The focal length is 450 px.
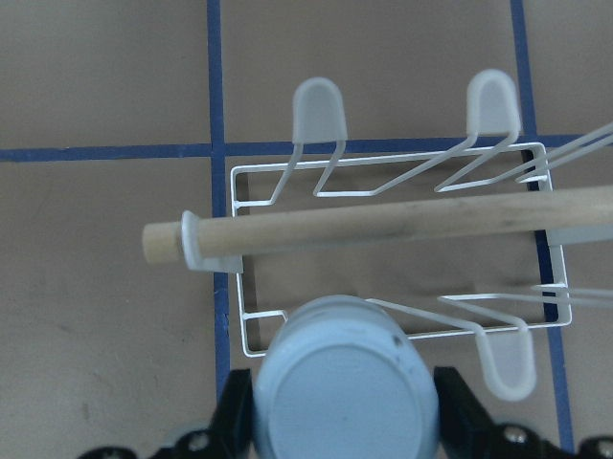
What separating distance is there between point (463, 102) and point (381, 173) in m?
0.084

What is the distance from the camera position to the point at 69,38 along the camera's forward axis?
33.4 cm

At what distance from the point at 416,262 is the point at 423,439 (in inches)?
7.86

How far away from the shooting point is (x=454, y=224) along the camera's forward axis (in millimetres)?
147

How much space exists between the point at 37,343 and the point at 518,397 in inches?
11.89

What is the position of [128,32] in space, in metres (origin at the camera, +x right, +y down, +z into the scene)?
(-0.136, -0.150, 0.337)

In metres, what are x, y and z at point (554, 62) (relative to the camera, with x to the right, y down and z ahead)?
(0.191, -0.130, 0.344)

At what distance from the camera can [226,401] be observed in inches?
5.16

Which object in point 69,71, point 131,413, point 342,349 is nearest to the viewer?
point 342,349

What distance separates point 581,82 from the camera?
34.3cm

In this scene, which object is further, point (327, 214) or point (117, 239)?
point (117, 239)

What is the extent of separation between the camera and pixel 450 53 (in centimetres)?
34.3

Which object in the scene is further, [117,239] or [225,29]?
[225,29]

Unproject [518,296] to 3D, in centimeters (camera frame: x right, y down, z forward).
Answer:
(13.8, 4.4, 29.3)

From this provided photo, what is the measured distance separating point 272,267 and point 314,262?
30 millimetres

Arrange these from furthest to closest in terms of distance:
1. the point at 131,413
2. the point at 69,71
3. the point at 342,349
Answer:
the point at 69,71 > the point at 131,413 > the point at 342,349

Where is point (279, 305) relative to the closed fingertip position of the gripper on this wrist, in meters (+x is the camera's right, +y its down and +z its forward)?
(-0.032, -0.004, 0.155)

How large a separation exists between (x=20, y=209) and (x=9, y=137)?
2.18 inches

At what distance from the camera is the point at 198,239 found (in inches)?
5.62

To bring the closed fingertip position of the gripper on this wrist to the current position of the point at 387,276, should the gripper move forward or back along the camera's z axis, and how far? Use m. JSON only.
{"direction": "forward", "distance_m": 0.160}

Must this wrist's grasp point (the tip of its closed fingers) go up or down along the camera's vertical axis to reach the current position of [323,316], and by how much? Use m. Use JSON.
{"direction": "up", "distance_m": 0.030}

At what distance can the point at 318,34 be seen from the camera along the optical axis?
34.1 cm

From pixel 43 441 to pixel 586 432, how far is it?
37.5cm

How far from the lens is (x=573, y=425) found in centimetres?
31.1

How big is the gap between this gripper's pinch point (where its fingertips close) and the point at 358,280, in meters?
0.162

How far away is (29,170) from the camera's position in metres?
0.321

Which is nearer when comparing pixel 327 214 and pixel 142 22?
pixel 327 214
